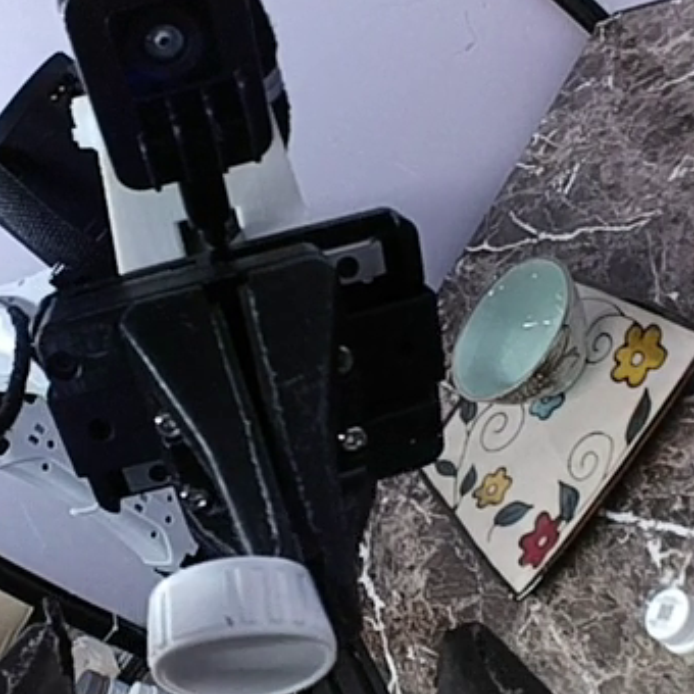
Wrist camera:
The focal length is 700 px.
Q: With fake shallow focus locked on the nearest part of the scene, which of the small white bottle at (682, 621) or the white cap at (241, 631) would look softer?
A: the small white bottle
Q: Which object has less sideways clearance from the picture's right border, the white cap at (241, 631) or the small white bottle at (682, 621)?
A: the small white bottle
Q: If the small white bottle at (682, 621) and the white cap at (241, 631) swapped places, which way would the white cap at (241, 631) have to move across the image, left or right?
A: right
